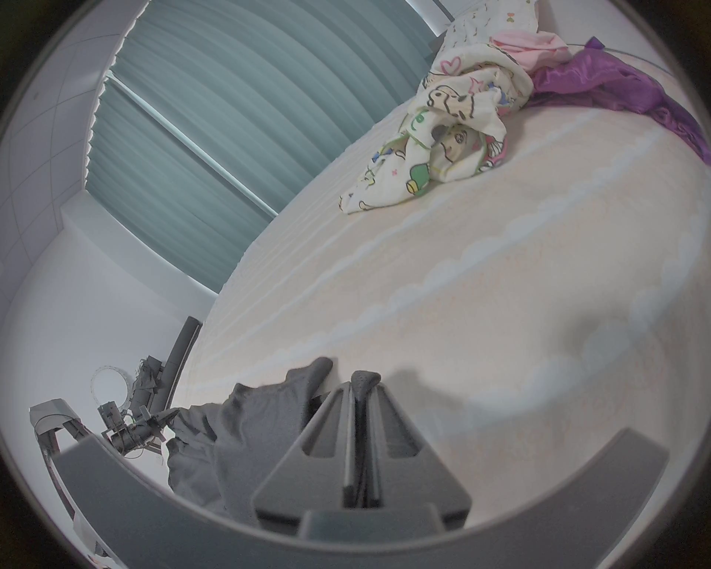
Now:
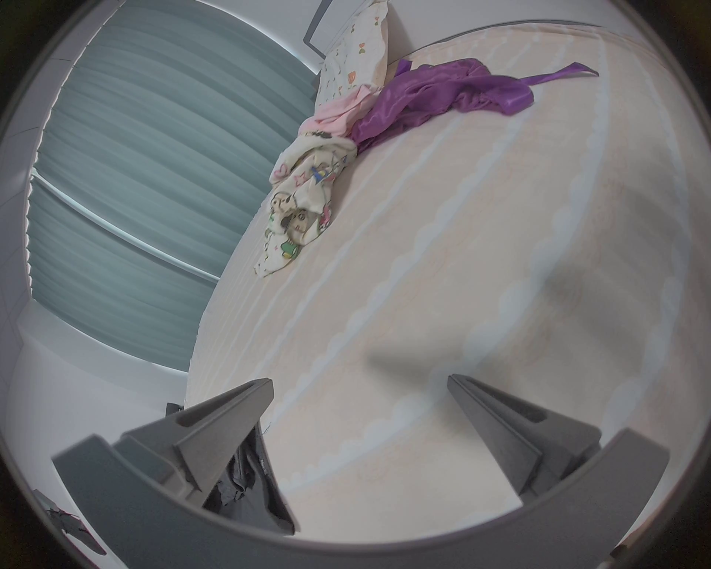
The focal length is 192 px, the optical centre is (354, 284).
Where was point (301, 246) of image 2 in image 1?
[437, 182]
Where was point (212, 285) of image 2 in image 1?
[268, 219]
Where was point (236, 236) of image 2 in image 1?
[308, 177]
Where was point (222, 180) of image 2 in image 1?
[312, 117]
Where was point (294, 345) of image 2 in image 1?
[416, 334]
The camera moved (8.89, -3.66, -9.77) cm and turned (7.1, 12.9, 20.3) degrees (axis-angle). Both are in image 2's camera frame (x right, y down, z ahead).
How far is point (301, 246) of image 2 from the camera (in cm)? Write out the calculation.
Match in image 1: (437, 182)
Lens distortion: too large to triangulate
Depth ~ 29.4 cm
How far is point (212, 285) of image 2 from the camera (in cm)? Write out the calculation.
Match in image 1: (268, 219)
Lens distortion: too large to triangulate
Depth ~ 150.7 cm
